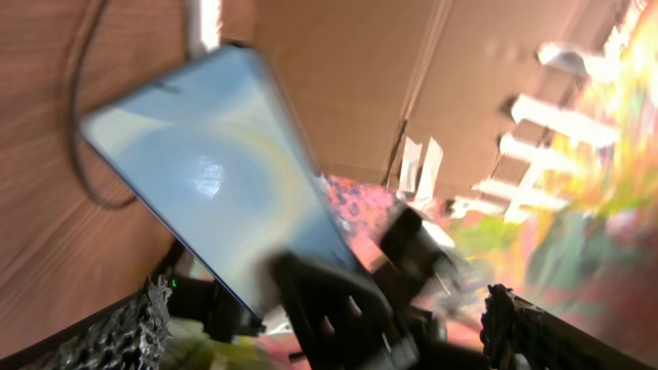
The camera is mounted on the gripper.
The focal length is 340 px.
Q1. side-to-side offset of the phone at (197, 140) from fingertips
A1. Left 6.0 cm.

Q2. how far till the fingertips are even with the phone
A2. 7.6 cm.

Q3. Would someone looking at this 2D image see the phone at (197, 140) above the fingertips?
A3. Yes.

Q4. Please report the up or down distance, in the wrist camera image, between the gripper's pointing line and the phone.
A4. Up 2.3 cm.

